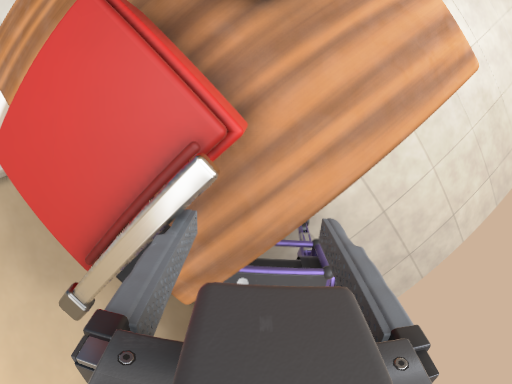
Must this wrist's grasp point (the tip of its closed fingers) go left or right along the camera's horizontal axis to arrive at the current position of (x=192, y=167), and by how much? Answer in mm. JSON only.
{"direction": "left", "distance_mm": 36}

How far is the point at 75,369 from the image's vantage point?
21.66 inches

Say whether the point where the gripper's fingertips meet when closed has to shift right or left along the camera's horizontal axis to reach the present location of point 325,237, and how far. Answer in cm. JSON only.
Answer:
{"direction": "right", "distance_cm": 4.1}

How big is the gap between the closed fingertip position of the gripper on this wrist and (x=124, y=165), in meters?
0.11

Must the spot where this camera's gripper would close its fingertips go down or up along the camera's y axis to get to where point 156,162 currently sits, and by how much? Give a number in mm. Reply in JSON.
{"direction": "up", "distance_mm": 44}

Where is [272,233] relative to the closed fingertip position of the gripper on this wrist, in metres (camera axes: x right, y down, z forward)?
(0.019, 0.031, 0.160)

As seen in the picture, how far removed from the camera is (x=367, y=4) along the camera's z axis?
23.6 centimetres

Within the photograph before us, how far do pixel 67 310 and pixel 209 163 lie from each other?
18.7 cm

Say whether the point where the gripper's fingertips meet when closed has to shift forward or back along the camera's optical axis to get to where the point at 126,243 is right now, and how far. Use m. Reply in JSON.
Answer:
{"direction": "back", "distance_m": 0.018}

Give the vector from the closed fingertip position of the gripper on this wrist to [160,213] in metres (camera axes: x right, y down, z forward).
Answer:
(-0.057, -0.010, -0.025)

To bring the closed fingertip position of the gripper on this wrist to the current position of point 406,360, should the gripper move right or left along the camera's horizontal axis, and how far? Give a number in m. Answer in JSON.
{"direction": "right", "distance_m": 0.037}

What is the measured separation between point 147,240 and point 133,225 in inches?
0.50

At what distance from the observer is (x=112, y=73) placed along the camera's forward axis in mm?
160

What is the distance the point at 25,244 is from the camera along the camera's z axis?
679 millimetres

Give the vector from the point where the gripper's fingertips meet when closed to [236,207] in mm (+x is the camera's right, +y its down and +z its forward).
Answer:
(-26, -3, 150)

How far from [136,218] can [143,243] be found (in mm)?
17

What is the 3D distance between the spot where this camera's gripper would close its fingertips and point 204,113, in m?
0.09

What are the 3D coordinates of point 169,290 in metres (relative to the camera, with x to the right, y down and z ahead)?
(-0.039, 0.044, 0.107)

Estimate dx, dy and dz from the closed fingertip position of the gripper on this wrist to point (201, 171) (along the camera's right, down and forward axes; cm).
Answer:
(-3.1, -3.3, -3.3)

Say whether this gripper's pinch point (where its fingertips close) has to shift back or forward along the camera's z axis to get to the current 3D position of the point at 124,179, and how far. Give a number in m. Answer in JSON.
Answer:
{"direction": "forward", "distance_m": 0.020}
